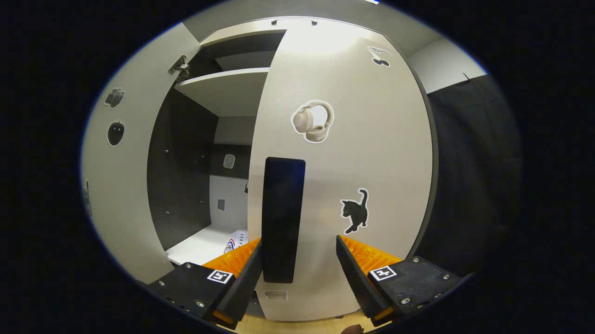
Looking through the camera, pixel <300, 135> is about 5.4 in away.
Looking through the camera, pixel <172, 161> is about 10.0 in away.
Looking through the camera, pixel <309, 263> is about 5.5 in away.
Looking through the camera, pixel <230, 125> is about 17.0 in away.
